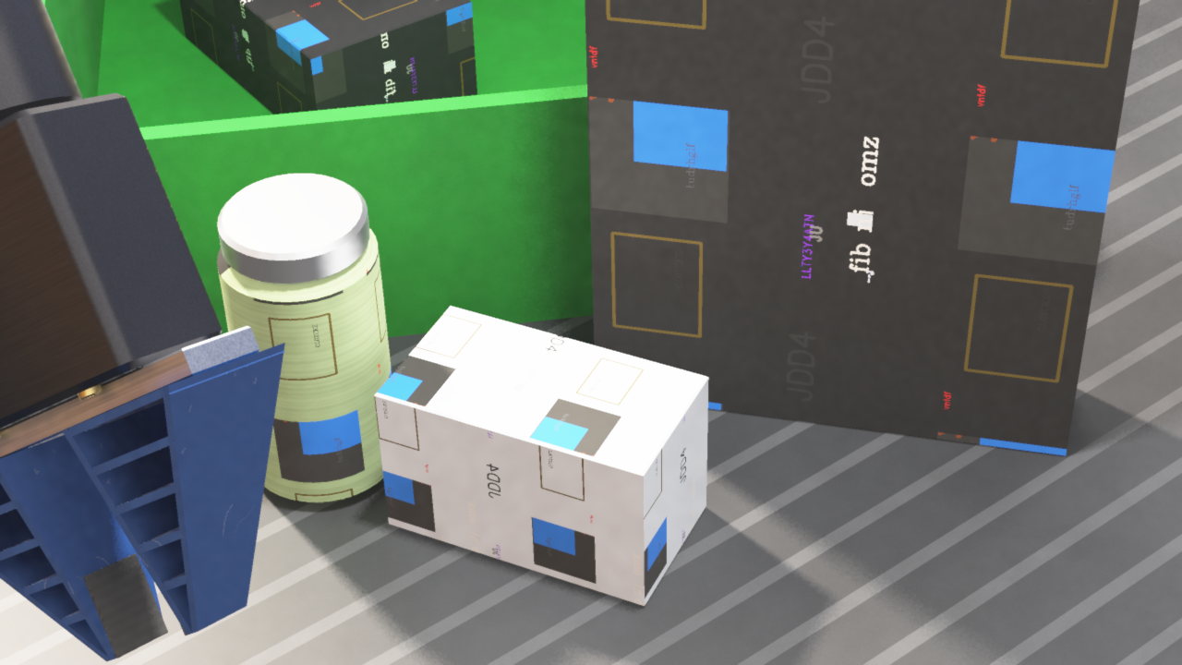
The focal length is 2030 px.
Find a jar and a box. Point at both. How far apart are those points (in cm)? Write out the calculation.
Jar: at (324, 320), depth ≈ 79.6 cm
Box: at (545, 452), depth ≈ 78.1 cm
Offset in the image plane ≈ 10.0 cm
Depth offset = 79.6 - 78.1 = 1.5 cm
Total distance = sqrt(offset in the image plane^2 + depth offset^2) = sqrt(10.0^2 + 1.5^2) = 10.1 cm
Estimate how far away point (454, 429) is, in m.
0.796
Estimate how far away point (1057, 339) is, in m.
0.836
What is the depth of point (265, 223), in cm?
79.4
